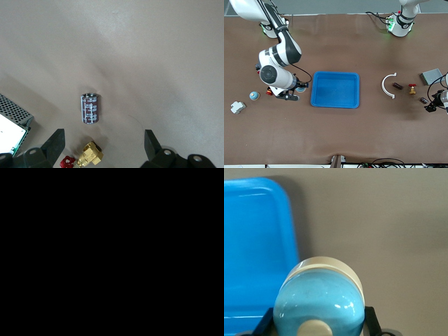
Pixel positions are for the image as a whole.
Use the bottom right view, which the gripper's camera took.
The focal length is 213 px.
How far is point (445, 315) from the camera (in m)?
0.36
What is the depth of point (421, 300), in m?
0.35
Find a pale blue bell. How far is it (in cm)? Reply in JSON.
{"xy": [319, 307], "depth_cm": 12.0}
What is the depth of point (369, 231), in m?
0.32
